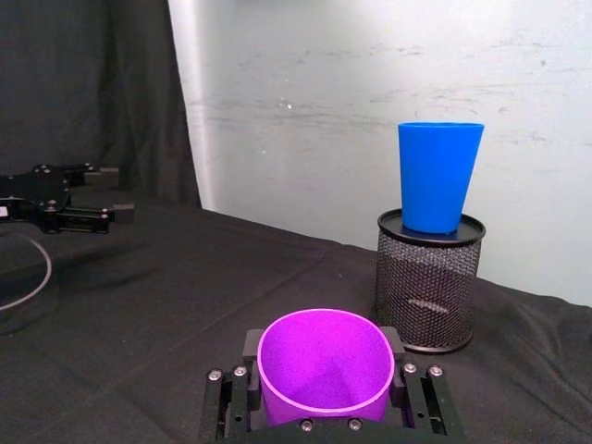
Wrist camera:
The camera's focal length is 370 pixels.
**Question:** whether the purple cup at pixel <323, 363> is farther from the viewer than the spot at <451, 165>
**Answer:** No

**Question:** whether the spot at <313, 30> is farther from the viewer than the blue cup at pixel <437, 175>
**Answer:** Yes

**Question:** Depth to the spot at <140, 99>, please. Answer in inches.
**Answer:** 35.6 in from the camera.

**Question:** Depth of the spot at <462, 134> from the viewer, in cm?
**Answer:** Looks like 25.0 cm.

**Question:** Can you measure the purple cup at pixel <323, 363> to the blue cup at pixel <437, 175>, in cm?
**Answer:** The distance is about 16.6 cm.

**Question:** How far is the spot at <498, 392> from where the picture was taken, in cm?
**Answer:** The depth is 25.0 cm.

